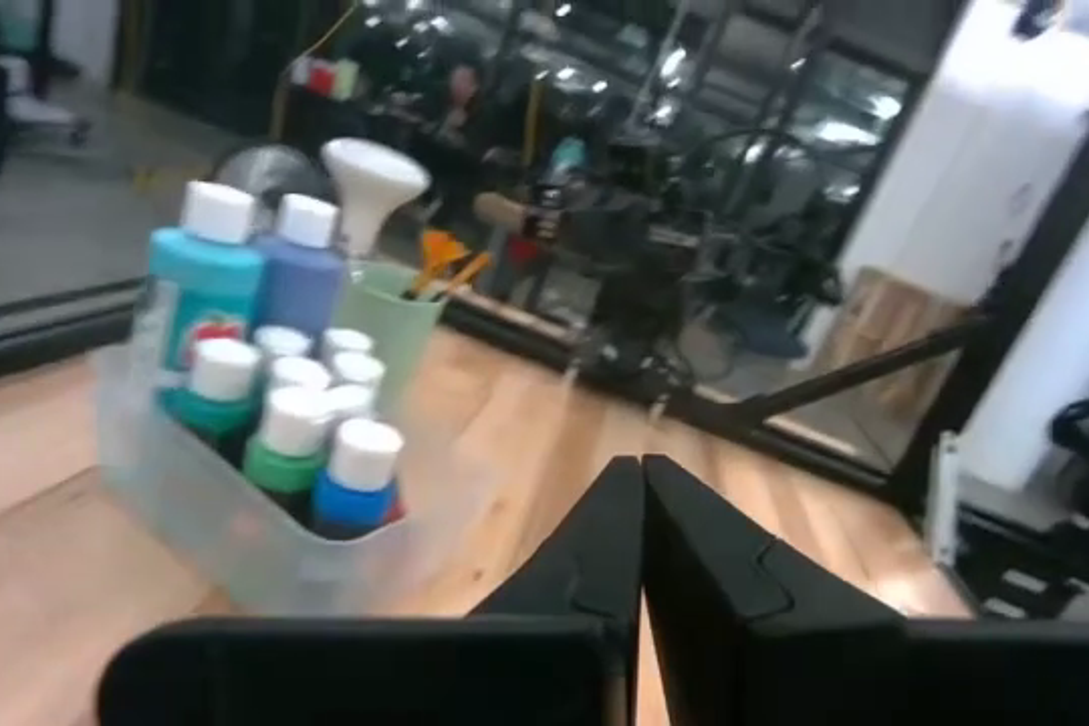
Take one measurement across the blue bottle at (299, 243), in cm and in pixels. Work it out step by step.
Actual size ~ 7.3 cm
Edge pixels: (298, 196), (302, 331)
Apparent size = sqrt((302 - 298)**2 + (331 - 196)**2) = 135 px
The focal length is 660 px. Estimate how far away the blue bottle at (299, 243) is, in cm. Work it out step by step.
Depth = focal length * actual size / apparent size = 660 * 7.3 / 135 = 35.7 cm
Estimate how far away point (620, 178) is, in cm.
59.8
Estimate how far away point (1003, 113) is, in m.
3.85
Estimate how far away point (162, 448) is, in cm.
29.7
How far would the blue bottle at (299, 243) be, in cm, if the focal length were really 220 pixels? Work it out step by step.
Depth = focal length * actual size / apparent size = 220 * 7.3 / 135 = 11.9 cm
